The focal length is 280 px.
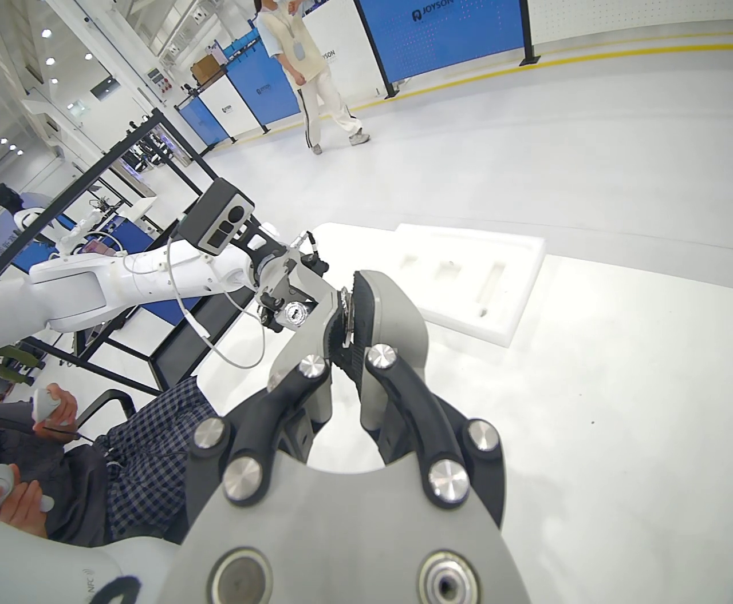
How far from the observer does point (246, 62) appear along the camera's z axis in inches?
141.30

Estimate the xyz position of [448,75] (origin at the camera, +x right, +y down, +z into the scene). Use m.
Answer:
(0.931, -2.167, 2.613)

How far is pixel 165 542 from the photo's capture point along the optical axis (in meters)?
0.35

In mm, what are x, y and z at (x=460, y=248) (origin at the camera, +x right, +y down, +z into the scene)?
(207, -85, 542)

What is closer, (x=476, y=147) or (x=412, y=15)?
(x=476, y=147)

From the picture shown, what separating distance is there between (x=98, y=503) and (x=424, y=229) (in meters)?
1.01

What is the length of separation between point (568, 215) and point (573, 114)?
899 millimetres

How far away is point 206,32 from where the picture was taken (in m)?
3.85

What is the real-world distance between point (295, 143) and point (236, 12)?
2059mm

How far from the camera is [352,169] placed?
235.1 cm

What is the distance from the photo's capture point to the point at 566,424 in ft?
1.11

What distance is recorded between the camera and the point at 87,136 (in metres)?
4.50

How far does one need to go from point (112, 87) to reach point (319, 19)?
439.2cm

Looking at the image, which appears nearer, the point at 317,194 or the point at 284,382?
the point at 284,382

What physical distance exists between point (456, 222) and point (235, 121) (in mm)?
4866

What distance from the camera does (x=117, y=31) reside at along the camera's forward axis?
388.4cm

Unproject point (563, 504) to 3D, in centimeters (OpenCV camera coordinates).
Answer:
(24.7, 25.3, 29.4)

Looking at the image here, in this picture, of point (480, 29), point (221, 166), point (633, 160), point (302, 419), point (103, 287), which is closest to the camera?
point (302, 419)

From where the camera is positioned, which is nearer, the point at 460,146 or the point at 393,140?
the point at 460,146

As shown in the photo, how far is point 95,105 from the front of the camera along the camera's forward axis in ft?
14.62

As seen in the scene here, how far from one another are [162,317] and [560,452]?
2207 mm

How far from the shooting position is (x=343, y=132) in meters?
2.97

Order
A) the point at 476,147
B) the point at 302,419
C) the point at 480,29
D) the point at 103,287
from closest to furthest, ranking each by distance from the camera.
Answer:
the point at 302,419 → the point at 103,287 → the point at 476,147 → the point at 480,29
